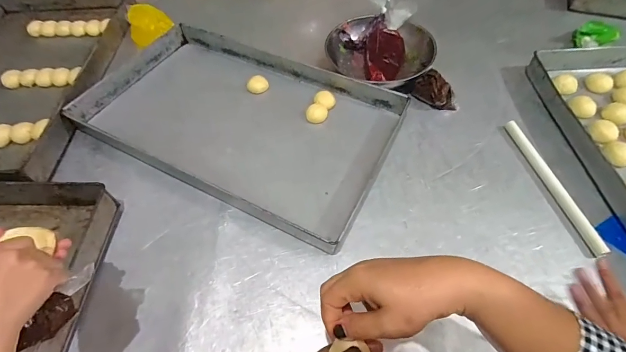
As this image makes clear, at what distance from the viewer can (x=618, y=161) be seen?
2.104 feet

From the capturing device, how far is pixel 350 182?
62.7 cm

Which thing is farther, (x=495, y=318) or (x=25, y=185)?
(x=25, y=185)

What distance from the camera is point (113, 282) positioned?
1.732 feet

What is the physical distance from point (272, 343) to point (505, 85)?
728mm

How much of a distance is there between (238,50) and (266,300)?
0.59 metres

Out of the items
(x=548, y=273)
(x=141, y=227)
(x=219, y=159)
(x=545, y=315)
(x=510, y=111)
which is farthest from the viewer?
(x=510, y=111)

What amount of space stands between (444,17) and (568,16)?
0.44 metres

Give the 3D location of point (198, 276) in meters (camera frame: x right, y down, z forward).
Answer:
(-0.181, 0.159, 0.531)

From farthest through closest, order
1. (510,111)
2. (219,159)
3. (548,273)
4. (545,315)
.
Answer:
(510,111) > (219,159) > (548,273) > (545,315)

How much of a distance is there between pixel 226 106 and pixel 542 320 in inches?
26.03

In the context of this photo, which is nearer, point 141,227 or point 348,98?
point 141,227

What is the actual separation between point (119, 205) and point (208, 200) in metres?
0.16

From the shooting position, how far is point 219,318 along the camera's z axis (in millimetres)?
496

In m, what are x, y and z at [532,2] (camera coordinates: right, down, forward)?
(0.624, -0.492, 0.953)

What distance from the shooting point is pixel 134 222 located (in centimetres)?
59.2

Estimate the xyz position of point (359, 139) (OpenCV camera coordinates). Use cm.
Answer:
(9.6, -7.4, 68.3)

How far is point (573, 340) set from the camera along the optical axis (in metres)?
0.24

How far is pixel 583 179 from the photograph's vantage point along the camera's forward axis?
0.61 m

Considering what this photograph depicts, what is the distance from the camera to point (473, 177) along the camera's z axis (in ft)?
2.08

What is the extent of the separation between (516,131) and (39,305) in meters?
0.79

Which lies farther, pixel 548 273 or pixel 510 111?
pixel 510 111

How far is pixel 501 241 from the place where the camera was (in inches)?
21.88
